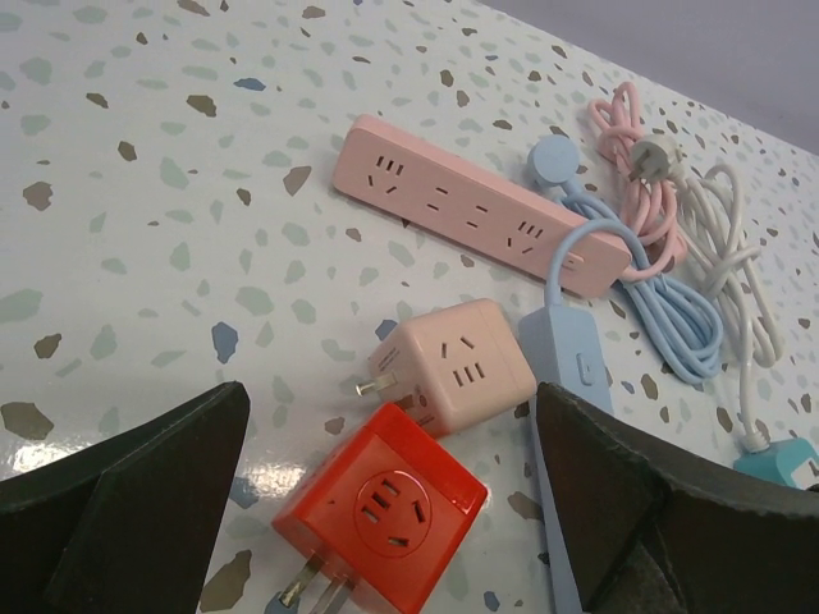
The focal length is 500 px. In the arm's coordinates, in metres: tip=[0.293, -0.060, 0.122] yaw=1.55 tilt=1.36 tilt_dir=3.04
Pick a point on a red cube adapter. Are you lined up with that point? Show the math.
Red cube adapter: at (381, 522)
Going straight down, the gripper lands at: (336, 445)
Error right in the picture ≈ 0.017 m
Error up in the picture ≈ -0.031 m
Picture right, in the arm's axes = (cos(yaw), sin(yaw)) = (cos(1.55), sin(1.55)) = (0.021, 1.000)
Picture up, in the arm's axes = (-sin(yaw), cos(yaw)) = (-1.000, 0.021)
Move = error right × picture right + error up × picture up = 0.017 × (0.021, 1.000) + (-0.031) × (-1.000, 0.021) = (0.031, 0.016) m
Target = tip + move = (0.293, -0.060) + (0.031, 0.016) = (0.324, -0.044) m
Distance to move = √(0.031² + 0.016²) = 0.035 m
Lined up (within 0.02 m)? 0.035 ≥ 0.02, so no
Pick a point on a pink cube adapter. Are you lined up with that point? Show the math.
Pink cube adapter: at (454, 365)
Going straight down, the gripper lands at: (336, 445)
Error right in the picture ≈ 0.049 m
Error up in the picture ≈ 0.038 m
Picture right, in the arm's axes = (cos(yaw), sin(yaw)) = (cos(1.55), sin(1.55)) = (0.021, 1.000)
Picture up, in the arm's axes = (-sin(yaw), cos(yaw)) = (-1.000, 0.021)
Move = error right × picture right + error up × picture up = 0.049 × (0.021, 1.000) + 0.038 × (-1.000, 0.021) = (-0.037, 0.050) m
Target = tip + move = (0.293, -0.060) + (-0.037, 0.050) = (0.256, -0.010) m
Distance to move = √((-0.037)² + 0.050²) = 0.062 m
Lined up (within 0.02 m)? 0.062 ≥ 0.02, so no
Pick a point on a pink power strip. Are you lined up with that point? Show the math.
Pink power strip: at (480, 211)
Going straight down, the gripper lands at: (336, 445)
Error right in the picture ≈ 0.083 m
Error up in the picture ≈ 0.156 m
Picture right, in the arm's axes = (cos(yaw), sin(yaw)) = (cos(1.55), sin(1.55)) = (0.021, 1.000)
Picture up, in the arm's axes = (-sin(yaw), cos(yaw)) = (-1.000, 0.021)
Move = error right × picture right + error up × picture up = 0.083 × (0.021, 1.000) + 0.156 × (-1.000, 0.021) = (-0.154, 0.086) m
Target = tip + move = (0.293, -0.060) + (-0.154, 0.086) = (0.139, 0.026) m
Distance to move = √((-0.154)² + 0.086²) = 0.176 m
Lined up (within 0.02 m)? 0.176 ≥ 0.02, so no
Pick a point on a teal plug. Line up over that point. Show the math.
Teal plug: at (783, 458)
Going straight down, the gripper lands at: (336, 445)
Error right in the picture ≈ 0.309 m
Error up in the picture ≈ 0.021 m, ignoring height (the point only appears below the landing spot because of the viewpoint)
Picture right, in the arm's axes = (cos(yaw), sin(yaw)) = (cos(1.55), sin(1.55)) = (0.021, 1.000)
Picture up, in the arm's axes = (-sin(yaw), cos(yaw)) = (-1.000, 0.021)
Move = error right × picture right + error up × picture up = 0.309 × (0.021, 1.000) + 0.021 × (-1.000, 0.021) = (-0.015, 0.309) m
Target = tip + move = (0.293, -0.060) + (-0.015, 0.309) = (0.278, 0.249) m
Distance to move = √((-0.015)² + 0.309²) = 0.309 m
Lined up before the move (within 0.02 m)? 0.309 ≥ 0.02, so no
